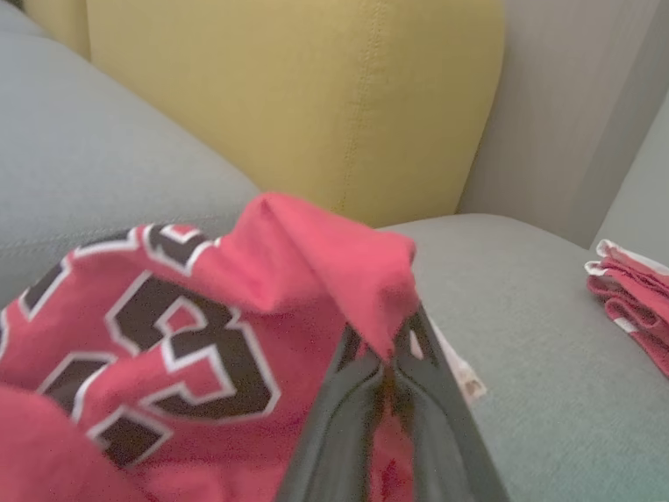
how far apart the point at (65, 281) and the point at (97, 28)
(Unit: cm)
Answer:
130cm
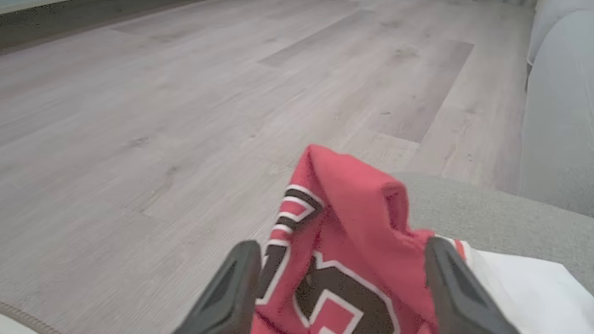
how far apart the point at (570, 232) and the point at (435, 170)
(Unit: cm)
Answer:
78cm
